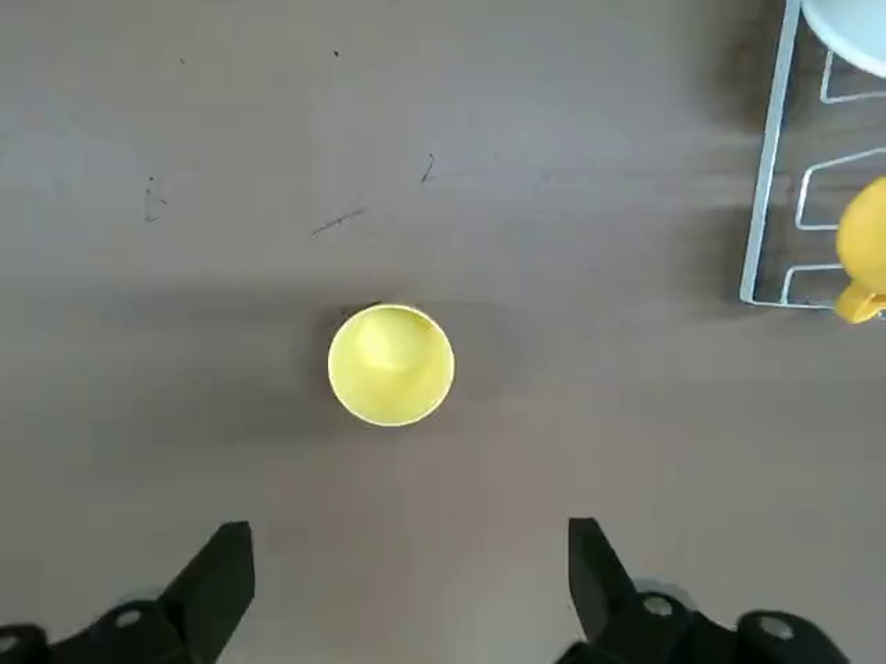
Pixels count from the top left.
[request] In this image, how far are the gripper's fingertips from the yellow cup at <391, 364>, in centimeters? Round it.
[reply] 23 cm.
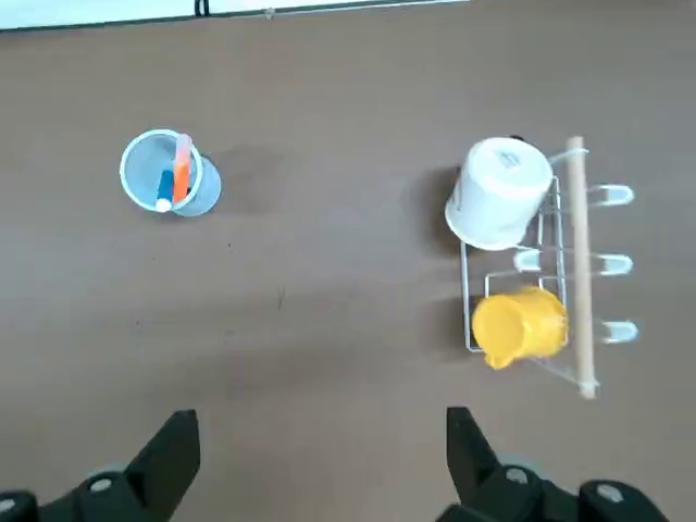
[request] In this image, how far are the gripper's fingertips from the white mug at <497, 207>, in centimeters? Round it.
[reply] 32 cm.
